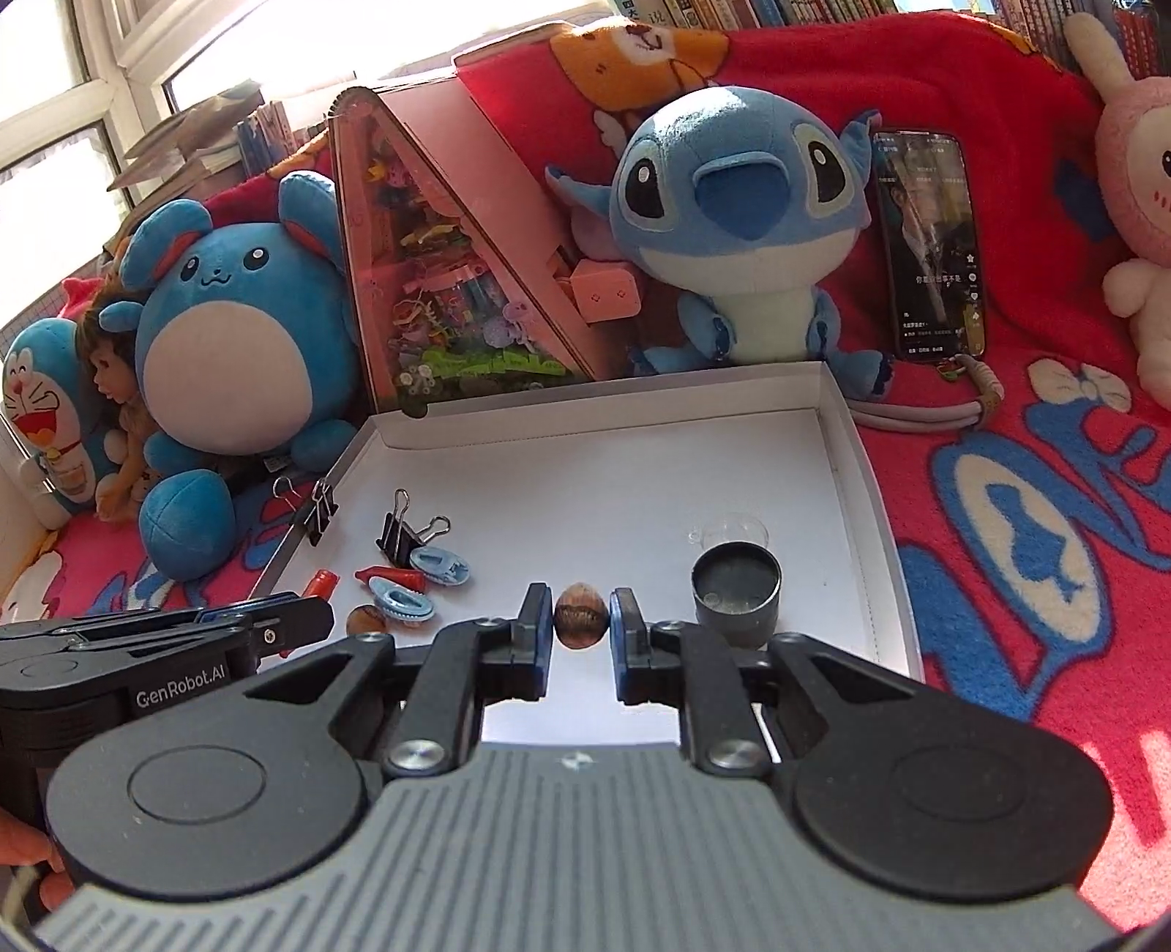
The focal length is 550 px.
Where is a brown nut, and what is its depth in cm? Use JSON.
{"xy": [580, 623], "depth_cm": 12.7}
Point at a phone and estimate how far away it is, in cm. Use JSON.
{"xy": [930, 242], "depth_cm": 28.9}
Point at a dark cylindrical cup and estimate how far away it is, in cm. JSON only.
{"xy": [736, 594], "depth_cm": 19.2}
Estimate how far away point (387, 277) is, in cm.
31.8
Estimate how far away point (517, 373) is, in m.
0.339
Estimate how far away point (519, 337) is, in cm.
32.2
